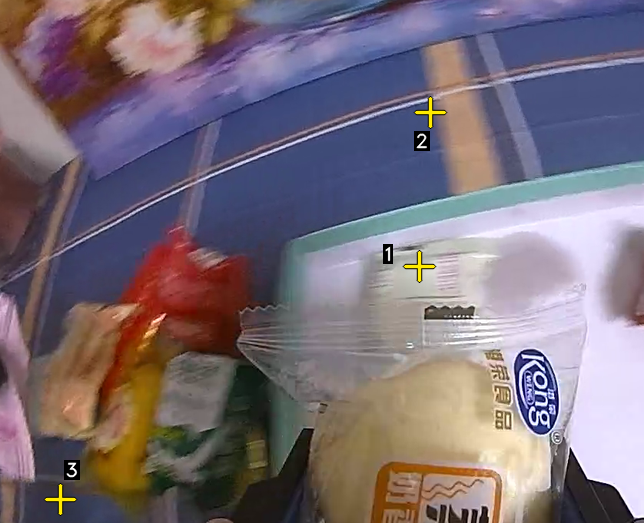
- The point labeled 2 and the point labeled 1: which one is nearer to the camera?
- the point labeled 1
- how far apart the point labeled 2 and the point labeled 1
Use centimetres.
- 13.1 centimetres
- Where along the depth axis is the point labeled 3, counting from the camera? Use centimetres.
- 29.7 centimetres
